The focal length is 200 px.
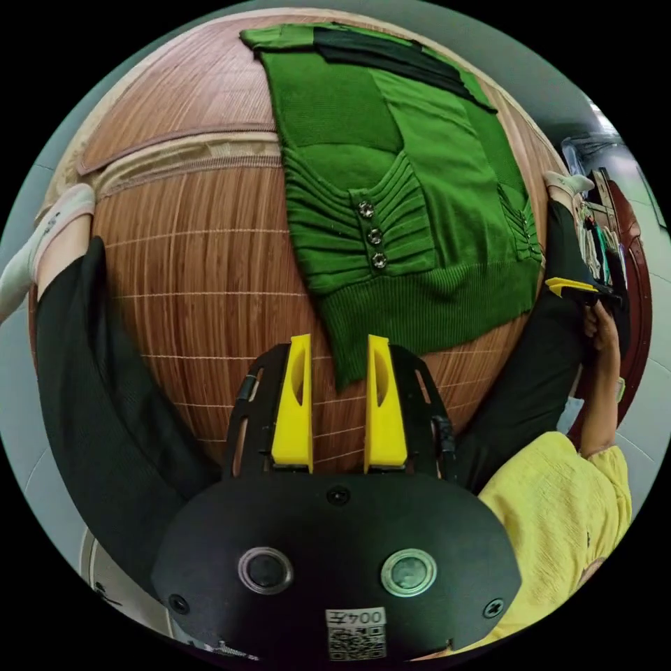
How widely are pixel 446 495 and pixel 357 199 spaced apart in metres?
0.225

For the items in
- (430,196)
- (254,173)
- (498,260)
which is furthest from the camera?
(498,260)

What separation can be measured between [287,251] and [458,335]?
0.839 ft

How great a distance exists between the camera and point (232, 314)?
0.595 ft

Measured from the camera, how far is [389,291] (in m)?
0.211

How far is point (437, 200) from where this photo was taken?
0.189 m

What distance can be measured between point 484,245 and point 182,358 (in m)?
0.415

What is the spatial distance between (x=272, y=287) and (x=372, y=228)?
117 mm

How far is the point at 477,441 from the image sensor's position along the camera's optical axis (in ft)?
0.977

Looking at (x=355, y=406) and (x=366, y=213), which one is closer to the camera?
(x=366, y=213)

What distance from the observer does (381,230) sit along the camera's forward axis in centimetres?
18.4

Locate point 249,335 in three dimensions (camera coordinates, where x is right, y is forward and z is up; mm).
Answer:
(-90, 192, 6)

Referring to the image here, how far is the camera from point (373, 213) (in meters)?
0.175

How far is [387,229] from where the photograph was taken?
7.41 inches

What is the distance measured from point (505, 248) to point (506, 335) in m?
0.174

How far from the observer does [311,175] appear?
5.95 inches

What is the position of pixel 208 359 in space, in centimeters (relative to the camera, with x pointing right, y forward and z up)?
(-13.9, 18.6, -2.0)

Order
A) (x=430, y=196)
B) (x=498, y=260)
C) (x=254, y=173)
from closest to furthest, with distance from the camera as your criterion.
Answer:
1. (x=254, y=173)
2. (x=430, y=196)
3. (x=498, y=260)

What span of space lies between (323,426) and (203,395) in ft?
0.527

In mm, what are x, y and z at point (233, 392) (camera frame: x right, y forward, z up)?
(-120, 204, -59)

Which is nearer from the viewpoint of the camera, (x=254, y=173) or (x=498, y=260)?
(x=254, y=173)

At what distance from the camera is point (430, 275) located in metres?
0.213

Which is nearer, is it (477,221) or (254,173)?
(254,173)
